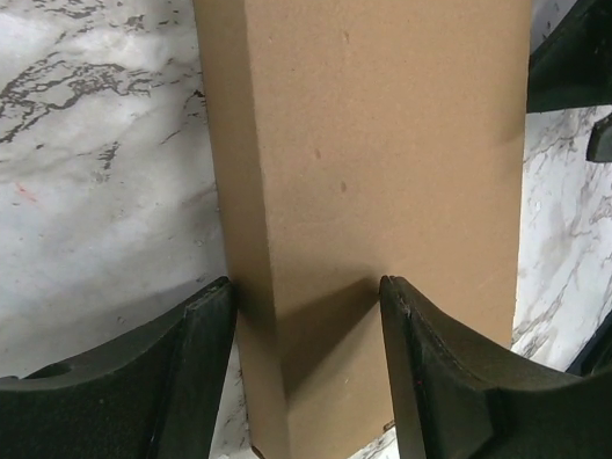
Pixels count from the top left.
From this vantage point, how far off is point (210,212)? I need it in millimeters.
That's 146 mm.
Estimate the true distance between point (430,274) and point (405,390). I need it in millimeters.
Just about 71 mm.
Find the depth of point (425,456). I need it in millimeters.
The camera is 82 mm from point (425,456).
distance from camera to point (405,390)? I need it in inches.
Depth: 4.1 in.
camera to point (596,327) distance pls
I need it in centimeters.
Somewhere near 38.2 cm.
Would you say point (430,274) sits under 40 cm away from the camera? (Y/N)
Y.
